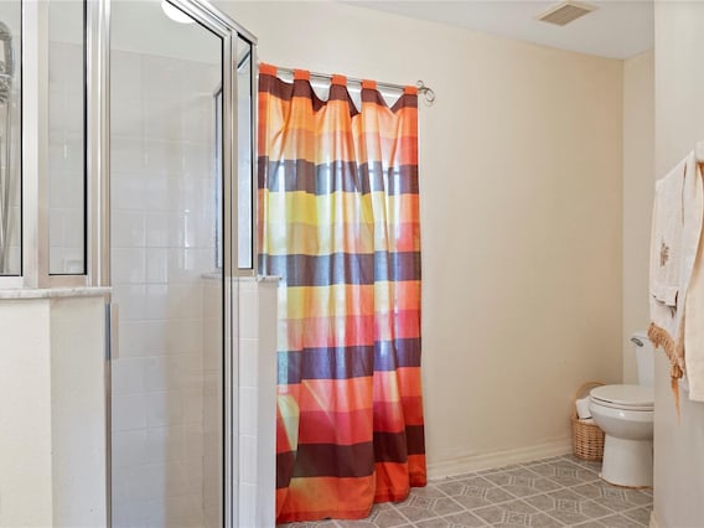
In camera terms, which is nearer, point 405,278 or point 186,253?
point 186,253

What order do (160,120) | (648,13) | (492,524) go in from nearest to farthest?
(160,120) → (492,524) → (648,13)

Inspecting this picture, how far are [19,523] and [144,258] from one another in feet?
3.11

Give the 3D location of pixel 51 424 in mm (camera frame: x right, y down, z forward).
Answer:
(-614, 328, 1059)

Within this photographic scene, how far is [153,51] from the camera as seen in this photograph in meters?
1.80

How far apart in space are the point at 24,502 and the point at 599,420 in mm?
2563

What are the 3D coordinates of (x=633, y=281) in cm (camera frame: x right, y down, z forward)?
(176, 11, 327)

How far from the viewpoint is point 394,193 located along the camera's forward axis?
263 centimetres

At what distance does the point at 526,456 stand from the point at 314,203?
1925 millimetres

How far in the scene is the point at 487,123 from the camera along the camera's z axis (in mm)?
2943

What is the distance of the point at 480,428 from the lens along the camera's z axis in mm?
2923

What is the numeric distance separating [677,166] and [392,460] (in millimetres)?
1760

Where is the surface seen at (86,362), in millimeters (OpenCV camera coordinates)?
(-581, 215, 1133)

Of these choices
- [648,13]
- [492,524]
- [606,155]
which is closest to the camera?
[492,524]

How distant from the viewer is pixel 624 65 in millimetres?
3343

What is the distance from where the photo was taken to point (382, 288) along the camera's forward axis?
8.42 ft

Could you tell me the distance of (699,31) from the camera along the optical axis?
1.69 metres

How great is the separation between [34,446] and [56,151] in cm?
62

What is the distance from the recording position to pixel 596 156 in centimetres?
328

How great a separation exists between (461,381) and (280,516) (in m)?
1.18

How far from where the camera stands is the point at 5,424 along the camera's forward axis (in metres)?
1.03

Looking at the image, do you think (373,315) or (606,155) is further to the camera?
(606,155)

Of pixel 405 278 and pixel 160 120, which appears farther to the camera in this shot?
pixel 405 278
